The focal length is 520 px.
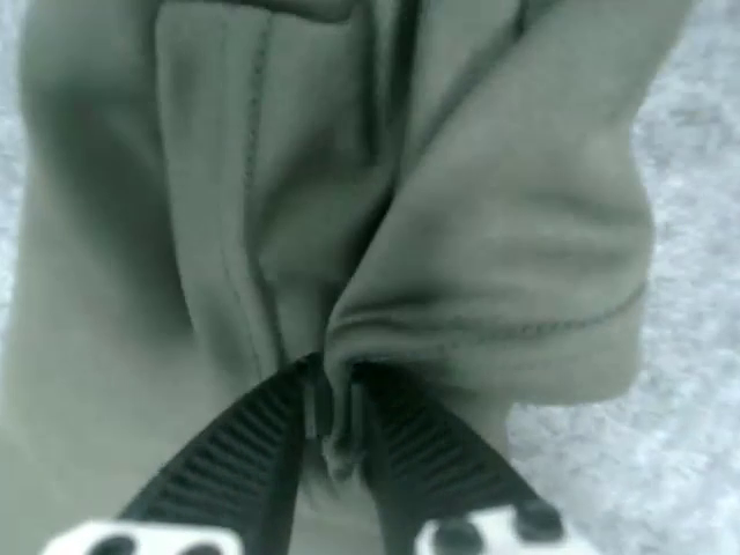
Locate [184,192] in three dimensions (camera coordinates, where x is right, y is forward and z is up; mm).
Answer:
(-41, 118, 19)

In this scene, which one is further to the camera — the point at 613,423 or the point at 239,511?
the point at 613,423

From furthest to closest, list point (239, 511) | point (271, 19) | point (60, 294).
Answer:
point (60, 294) → point (271, 19) → point (239, 511)

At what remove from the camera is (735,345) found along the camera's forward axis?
12.6 centimetres

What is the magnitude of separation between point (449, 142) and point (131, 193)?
0.236 ft

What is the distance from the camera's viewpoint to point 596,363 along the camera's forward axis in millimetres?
122

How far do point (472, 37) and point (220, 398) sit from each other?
0.341ft

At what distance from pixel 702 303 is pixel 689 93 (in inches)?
1.89

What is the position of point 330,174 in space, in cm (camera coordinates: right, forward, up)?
(-0.8, 11.6, 2.3)

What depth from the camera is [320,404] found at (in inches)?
4.75

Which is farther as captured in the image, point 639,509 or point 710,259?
point 639,509

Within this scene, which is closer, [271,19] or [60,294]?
[271,19]

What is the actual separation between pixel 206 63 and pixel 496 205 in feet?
0.221

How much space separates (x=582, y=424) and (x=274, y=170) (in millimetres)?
99

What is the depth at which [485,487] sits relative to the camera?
0.286 feet

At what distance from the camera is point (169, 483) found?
0.287 feet

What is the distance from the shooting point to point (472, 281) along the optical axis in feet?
0.392

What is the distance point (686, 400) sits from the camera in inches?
5.15

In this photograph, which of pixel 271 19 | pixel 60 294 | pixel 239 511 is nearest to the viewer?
pixel 239 511

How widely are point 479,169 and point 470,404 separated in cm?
5.6

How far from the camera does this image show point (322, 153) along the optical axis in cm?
11.4

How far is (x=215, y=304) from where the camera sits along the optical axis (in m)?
0.127

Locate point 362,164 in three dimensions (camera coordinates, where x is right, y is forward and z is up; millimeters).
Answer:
(-1, 115, 25)
